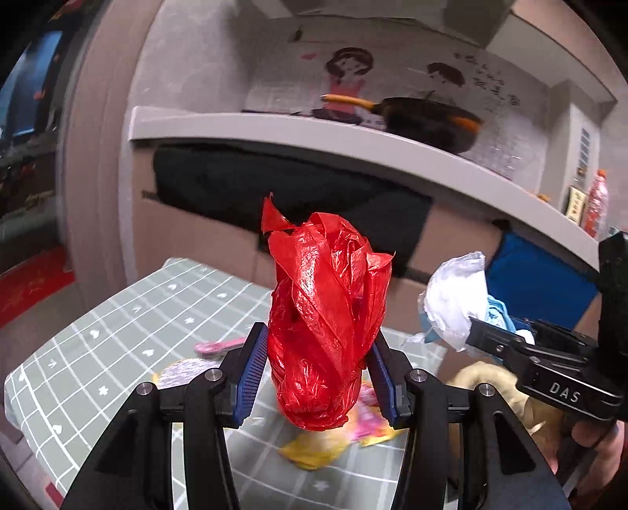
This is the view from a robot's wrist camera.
Input: depth of the spot at pixel (152,182)
[inches] Leave out the unit.
Output: 20.8
Input: the spot at pixel (463,286) vs the spot at pixel (408,390), which is further away
Output: spot at pixel (463,286)
Input: The spot at pixel (314,305) — depth? [inches] Leave out the unit.
Output: 3.4
Input: What's the distance from my viewpoint to the spot at pixel (385,374)? [inches] Leave out the unit.
Output: 3.1
Input: What is the direct line distance between the spot at pixel (429,139) and the spot at pixel (180,205)? [inches] Leave out the unit.
Output: 25.8
Input: Less than 45 inches from the camera: is that where the spot at pixel (429,139) is? Reply YES or NO.
Output: YES
